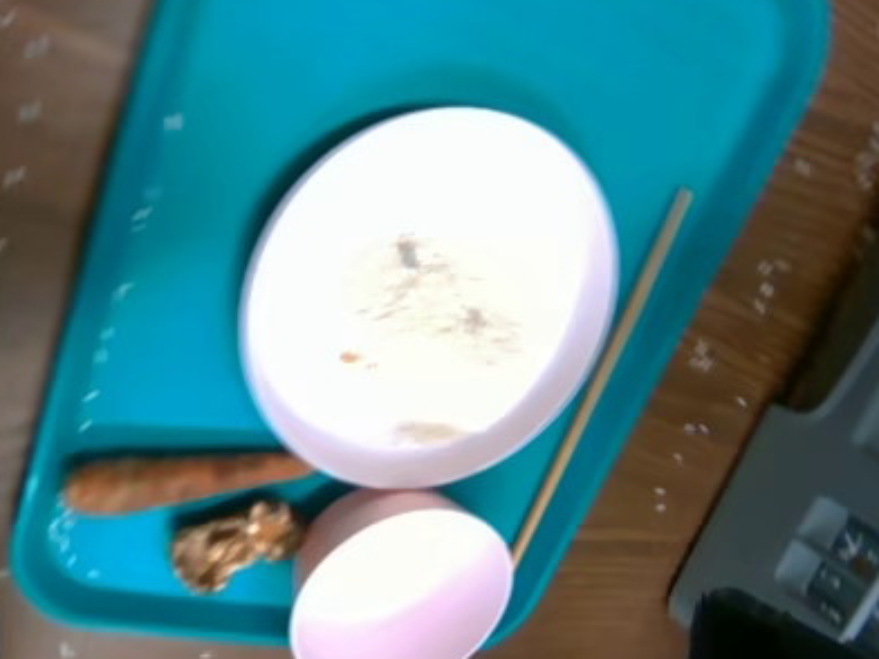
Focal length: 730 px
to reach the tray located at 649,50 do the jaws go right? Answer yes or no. yes
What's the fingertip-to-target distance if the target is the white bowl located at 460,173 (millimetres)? around 262 mm
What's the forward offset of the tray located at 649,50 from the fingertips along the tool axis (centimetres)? around 29.9 cm
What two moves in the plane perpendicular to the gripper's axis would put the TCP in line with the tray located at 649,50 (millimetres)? right by 143 mm, up by 51 mm
